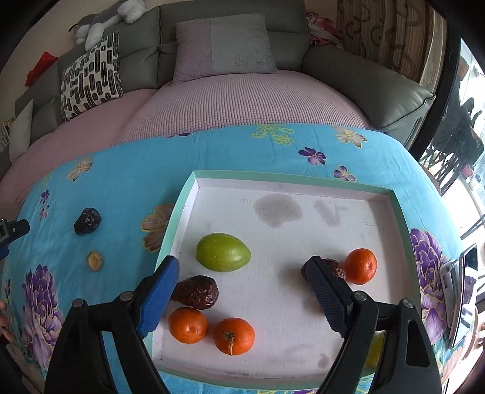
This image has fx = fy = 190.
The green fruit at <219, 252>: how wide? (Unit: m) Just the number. 0.036
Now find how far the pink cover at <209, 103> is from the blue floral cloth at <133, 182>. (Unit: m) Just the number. 0.289
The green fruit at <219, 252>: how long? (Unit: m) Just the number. 0.053
